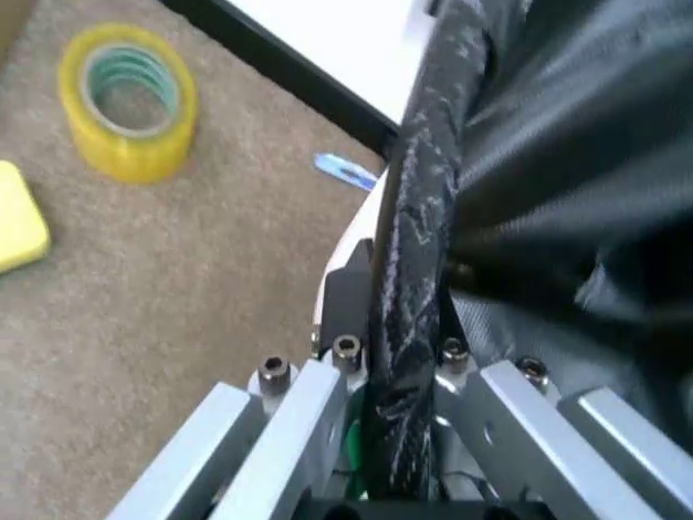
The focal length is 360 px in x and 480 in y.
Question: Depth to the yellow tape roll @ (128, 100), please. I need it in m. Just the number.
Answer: 0.391

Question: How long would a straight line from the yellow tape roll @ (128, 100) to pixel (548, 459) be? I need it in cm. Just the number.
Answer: 45.7

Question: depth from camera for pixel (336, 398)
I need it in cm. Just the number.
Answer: 8.1

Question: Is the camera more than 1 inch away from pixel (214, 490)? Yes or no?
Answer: Yes

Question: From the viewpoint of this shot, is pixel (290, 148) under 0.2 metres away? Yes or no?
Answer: No

